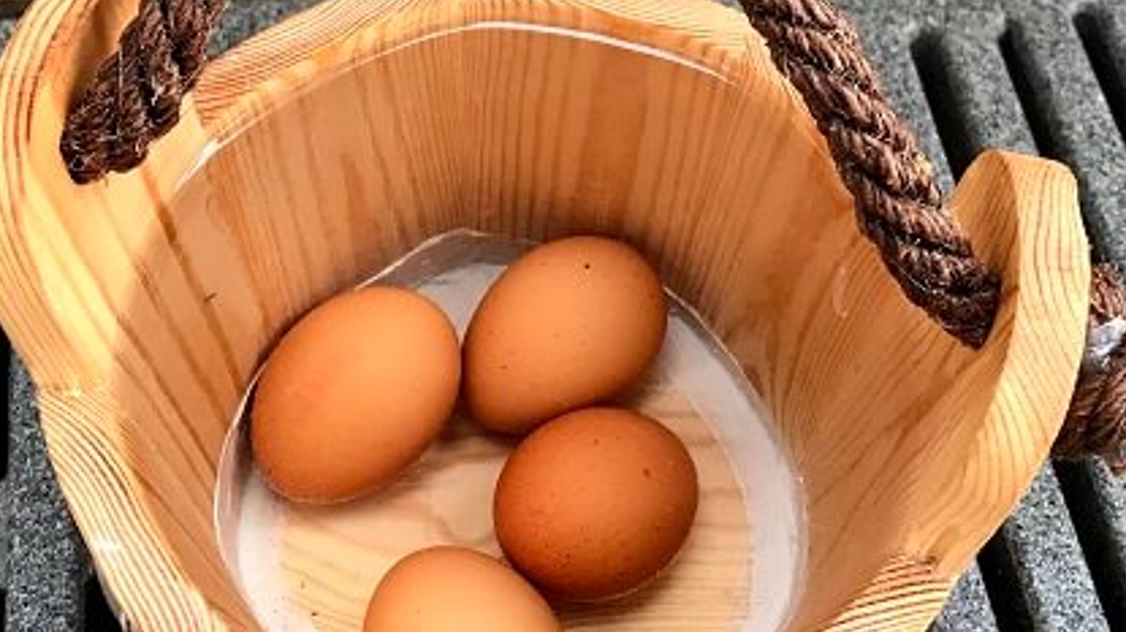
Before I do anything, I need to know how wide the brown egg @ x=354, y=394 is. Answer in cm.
4.0 cm

